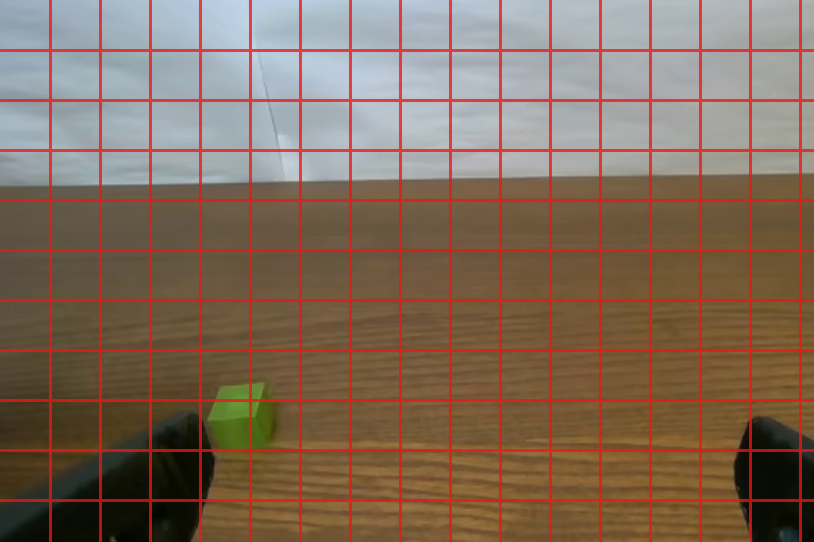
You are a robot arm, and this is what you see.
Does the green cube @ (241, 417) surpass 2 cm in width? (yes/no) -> yes
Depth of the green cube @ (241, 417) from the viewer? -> The distance from the camera to the green cube @ (241, 417) is 29.4 cm.
